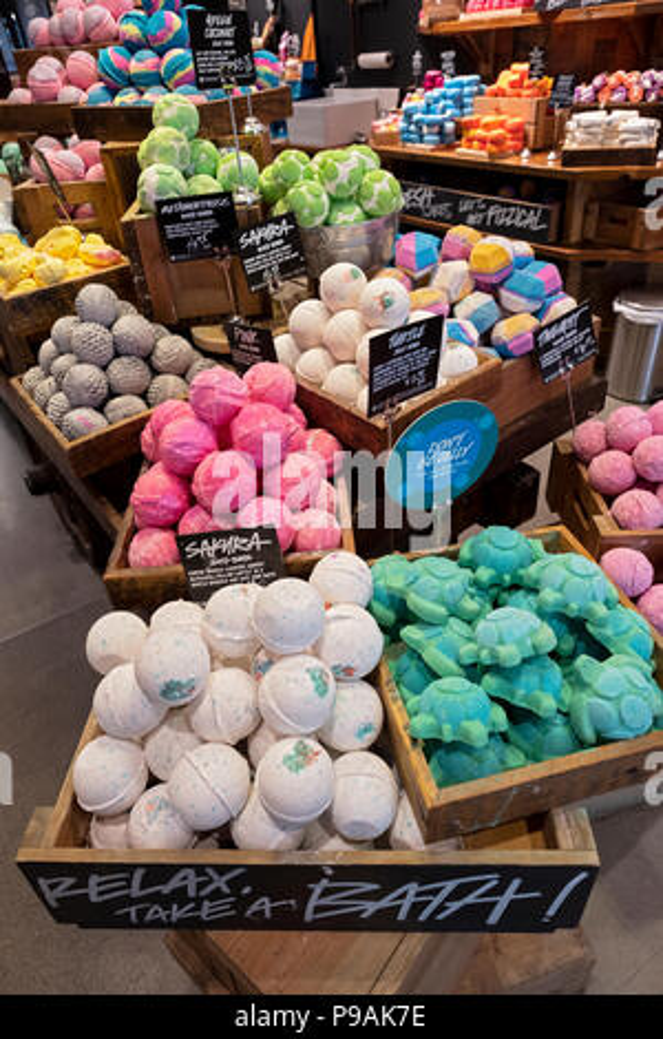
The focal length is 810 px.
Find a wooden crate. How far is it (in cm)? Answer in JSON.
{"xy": [312, 880], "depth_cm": 69.2}
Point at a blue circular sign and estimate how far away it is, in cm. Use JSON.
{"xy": [440, 454], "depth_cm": 102.9}
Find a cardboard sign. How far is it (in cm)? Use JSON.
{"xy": [403, 363], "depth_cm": 95.6}
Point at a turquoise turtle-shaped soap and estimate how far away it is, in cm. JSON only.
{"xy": [454, 712], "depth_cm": 69.9}
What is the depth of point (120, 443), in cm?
120.5
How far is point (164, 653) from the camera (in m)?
0.708
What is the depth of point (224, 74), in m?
1.246
